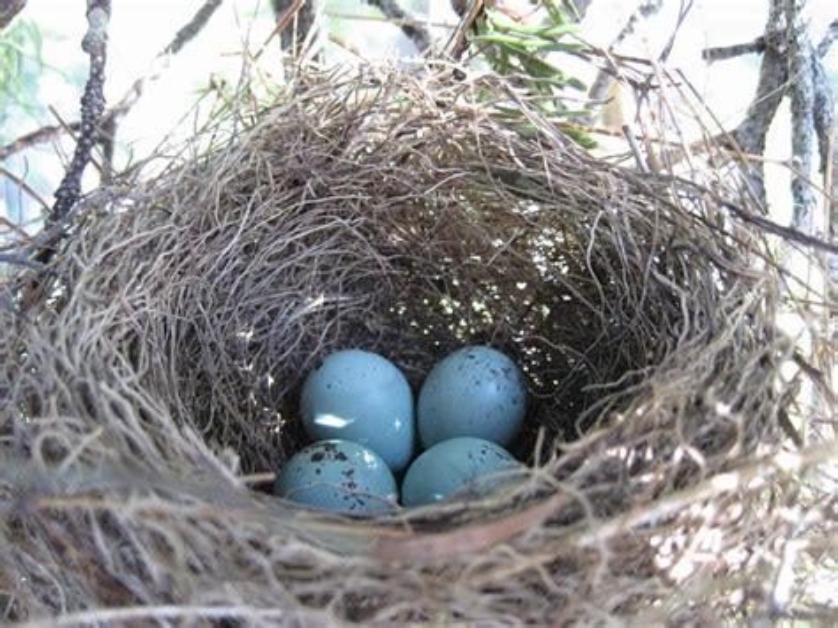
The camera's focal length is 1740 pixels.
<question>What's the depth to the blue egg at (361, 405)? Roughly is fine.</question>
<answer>30 cm</answer>
